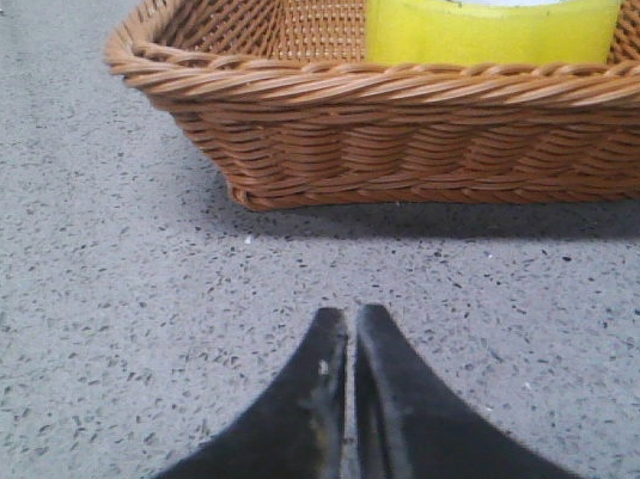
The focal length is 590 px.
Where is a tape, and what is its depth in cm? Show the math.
Location: (465, 11)
Edges: (367, 10), (619, 10)
Size in pixels = 619 - 367 = 252 px
Real size ≈ 10.2 cm
Distance = focal length * real size / size in pixels = 590 * 10.2 / 252 = 23.9 cm
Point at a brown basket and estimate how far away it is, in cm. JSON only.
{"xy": [245, 44], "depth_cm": 31.0}
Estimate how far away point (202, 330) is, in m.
0.182
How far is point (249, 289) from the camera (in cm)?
19.7
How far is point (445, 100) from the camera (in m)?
0.168
